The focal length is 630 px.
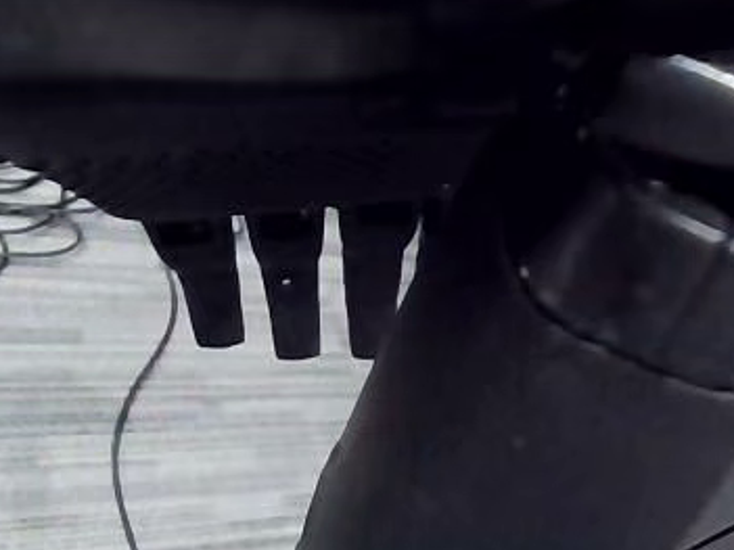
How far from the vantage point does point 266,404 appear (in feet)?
2.680

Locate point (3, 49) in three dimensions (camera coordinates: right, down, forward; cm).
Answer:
(-2.8, -1.7, 5.1)

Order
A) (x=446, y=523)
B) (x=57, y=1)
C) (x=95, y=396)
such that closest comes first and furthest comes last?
(x=57, y=1) → (x=446, y=523) → (x=95, y=396)

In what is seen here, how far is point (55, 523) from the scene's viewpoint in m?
0.610

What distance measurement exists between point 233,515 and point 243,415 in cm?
14.0

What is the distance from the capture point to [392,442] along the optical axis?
0.073m

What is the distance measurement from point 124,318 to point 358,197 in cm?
81.7

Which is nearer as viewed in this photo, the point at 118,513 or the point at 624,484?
the point at 624,484

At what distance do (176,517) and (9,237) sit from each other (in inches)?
17.75

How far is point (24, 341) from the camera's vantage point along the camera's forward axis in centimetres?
74.8

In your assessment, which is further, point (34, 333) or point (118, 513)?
point (34, 333)

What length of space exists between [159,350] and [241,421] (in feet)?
0.471

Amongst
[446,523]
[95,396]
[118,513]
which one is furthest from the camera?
[95,396]

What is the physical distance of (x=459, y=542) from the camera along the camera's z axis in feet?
0.231

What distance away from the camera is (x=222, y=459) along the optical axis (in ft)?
2.407

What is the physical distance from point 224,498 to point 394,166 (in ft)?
2.312

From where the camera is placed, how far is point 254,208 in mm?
80

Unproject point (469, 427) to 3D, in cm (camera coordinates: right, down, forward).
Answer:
(1.1, 1.6, 6.6)

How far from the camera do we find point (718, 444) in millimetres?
61

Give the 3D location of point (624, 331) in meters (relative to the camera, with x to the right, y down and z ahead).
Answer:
(0.023, 0.005, 0.056)

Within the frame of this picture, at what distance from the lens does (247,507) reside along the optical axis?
701 millimetres

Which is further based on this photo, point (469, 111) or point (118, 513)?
point (118, 513)
